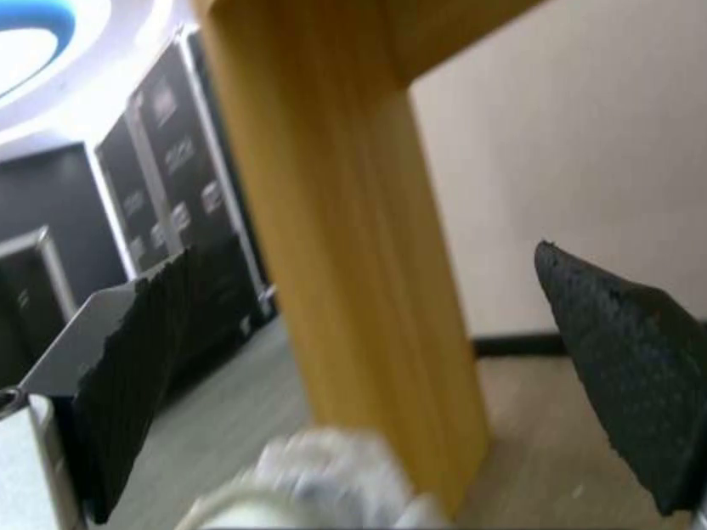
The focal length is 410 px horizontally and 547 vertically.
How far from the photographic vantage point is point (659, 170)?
82.9 cm

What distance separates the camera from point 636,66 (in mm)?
801

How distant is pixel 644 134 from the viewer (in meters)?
0.827

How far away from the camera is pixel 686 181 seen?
31.95 inches

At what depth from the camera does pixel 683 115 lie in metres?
0.784

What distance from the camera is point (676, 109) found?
78.6 centimetres

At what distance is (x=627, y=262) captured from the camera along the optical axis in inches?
35.96

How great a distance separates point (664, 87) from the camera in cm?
78.7

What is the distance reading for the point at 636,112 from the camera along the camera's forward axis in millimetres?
823
